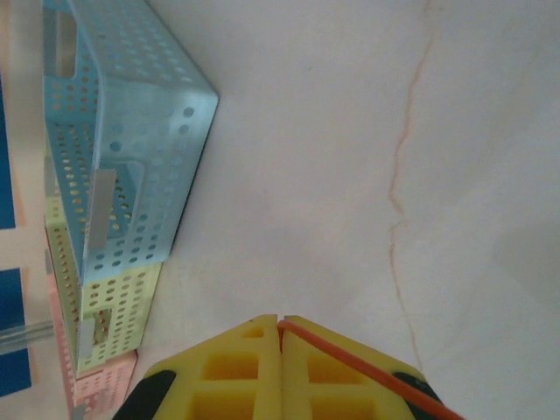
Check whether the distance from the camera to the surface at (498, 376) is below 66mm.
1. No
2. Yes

1

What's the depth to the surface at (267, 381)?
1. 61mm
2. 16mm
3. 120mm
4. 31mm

1

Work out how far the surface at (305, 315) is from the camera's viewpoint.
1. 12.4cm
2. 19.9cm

2

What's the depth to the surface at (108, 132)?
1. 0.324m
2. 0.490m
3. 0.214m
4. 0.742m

3

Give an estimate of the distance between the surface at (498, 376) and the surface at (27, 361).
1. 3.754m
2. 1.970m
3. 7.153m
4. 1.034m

4

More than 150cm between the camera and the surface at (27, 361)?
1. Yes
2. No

2

